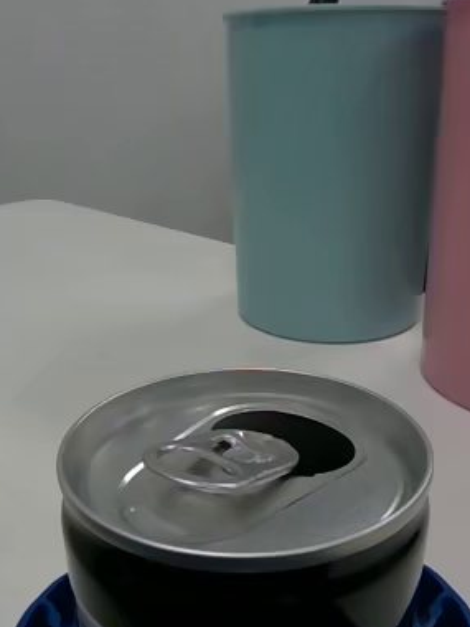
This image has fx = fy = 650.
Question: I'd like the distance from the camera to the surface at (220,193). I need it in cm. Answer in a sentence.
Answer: Looking through the camera, the surface at (220,193) is about 204.7 cm away.

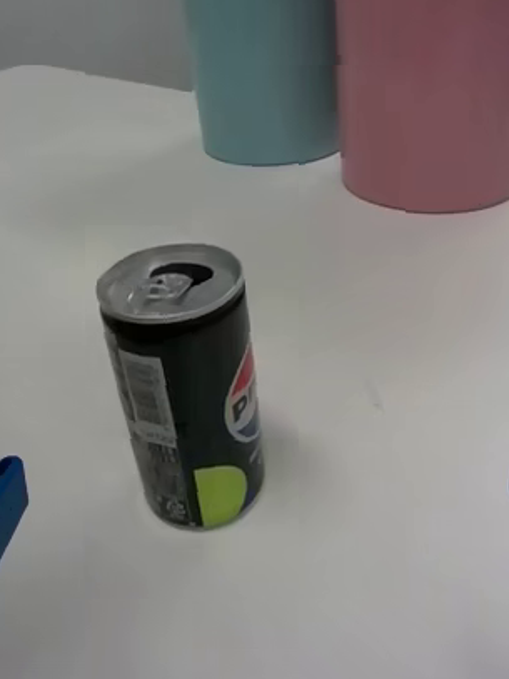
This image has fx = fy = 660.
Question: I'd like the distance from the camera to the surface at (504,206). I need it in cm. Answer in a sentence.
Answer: Looking through the camera, the surface at (504,206) is about 49.5 cm away.

